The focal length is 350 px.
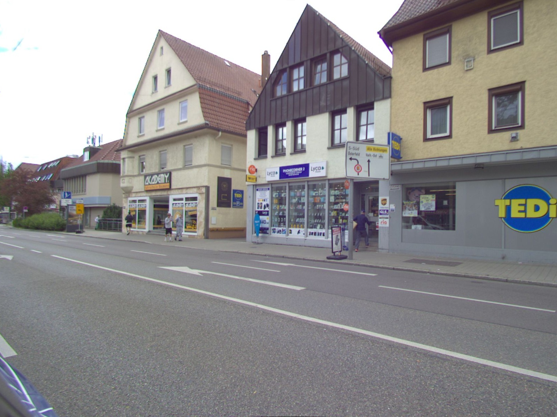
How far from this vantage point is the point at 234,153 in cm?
2420

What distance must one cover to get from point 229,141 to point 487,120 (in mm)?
16224

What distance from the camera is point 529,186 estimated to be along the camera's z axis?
10655 mm

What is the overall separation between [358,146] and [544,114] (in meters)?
5.76

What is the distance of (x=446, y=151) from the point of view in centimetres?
1246

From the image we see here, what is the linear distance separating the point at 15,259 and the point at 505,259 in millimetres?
16490

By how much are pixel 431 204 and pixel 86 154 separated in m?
49.5

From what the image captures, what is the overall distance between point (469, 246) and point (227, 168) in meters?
16.1

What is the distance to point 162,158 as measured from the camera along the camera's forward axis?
27.0 meters

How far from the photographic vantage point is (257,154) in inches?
775

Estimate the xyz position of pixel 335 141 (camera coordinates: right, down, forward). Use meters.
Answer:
(2.72, -3.07, 16.34)

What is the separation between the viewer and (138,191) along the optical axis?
2910 cm

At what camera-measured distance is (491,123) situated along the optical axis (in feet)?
37.7

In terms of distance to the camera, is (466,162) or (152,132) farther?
(152,132)

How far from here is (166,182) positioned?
25839mm

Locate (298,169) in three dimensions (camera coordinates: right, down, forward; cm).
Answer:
(98, -188, 1711)

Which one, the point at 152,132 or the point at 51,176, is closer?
the point at 152,132

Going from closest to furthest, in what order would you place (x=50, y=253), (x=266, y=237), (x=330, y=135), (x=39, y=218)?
(x=50, y=253)
(x=330, y=135)
(x=266, y=237)
(x=39, y=218)

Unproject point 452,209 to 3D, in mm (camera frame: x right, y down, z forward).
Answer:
(6397, 25, 12545)

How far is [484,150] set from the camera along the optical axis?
38.0 ft

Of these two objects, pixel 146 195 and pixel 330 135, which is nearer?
pixel 330 135

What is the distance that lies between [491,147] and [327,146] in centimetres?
683

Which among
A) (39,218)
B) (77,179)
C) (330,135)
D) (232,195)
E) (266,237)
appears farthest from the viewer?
(77,179)
